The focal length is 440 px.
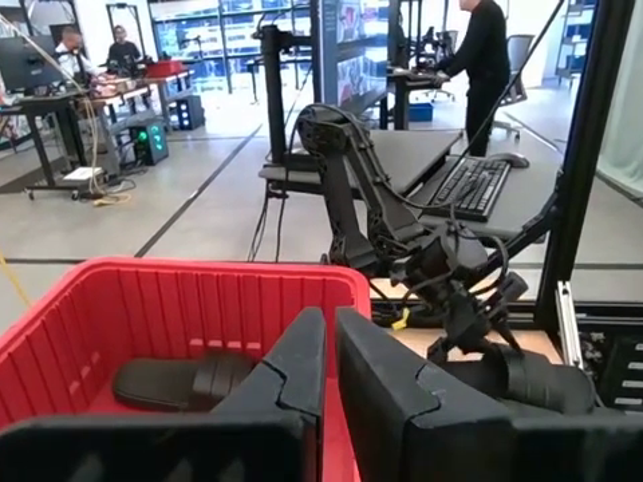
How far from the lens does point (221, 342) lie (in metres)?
0.68

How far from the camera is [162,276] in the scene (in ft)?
2.06

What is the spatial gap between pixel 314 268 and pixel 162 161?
15.174 ft

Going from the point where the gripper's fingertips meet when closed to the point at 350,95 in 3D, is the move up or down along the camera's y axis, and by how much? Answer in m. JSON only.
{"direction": "up", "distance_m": 0.449}

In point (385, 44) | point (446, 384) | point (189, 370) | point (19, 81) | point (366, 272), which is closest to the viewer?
point (446, 384)

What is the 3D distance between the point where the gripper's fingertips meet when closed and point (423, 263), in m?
0.53

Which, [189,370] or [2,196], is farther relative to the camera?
[2,196]

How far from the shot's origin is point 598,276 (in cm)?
259.2

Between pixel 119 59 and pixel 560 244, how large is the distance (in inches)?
210.09

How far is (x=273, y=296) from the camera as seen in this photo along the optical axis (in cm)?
63.6

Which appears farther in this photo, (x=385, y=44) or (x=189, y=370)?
(x=385, y=44)

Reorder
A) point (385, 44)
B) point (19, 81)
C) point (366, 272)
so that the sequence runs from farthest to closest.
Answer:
1. point (19, 81)
2. point (385, 44)
3. point (366, 272)

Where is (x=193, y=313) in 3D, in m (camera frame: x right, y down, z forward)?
(-0.198, 0.113, 0.654)

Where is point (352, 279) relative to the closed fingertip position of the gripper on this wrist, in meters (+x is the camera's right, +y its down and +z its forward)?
(0.041, 0.033, 0.495)

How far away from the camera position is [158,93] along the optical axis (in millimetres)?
5129

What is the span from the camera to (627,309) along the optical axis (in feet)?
2.73

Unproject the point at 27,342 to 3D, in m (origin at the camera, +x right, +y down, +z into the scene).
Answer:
(-0.355, 0.122, 0.492)

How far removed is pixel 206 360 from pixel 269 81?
85.6cm

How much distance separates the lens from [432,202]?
3.744 feet

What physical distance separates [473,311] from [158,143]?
15.687 ft

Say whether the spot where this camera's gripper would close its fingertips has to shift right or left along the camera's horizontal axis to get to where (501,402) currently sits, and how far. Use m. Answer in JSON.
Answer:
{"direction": "right", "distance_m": 0.244}

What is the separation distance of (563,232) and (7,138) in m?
6.27

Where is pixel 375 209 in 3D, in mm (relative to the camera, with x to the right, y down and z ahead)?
(82, -48, 679)

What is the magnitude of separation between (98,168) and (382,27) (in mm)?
3384

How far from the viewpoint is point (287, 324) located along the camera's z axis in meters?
0.66

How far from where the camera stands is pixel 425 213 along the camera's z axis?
1.12m

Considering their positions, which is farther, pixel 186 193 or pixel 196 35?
pixel 196 35
